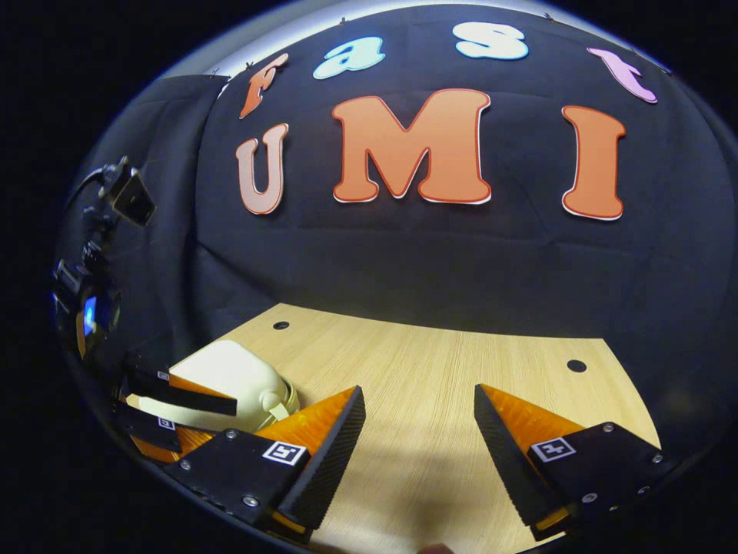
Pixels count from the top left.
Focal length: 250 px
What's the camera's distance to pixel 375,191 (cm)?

54.6 cm

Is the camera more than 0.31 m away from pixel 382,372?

yes

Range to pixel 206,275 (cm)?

92.0 cm

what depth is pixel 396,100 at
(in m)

0.436 m

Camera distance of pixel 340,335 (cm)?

66.4 cm

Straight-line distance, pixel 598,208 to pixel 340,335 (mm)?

733 mm

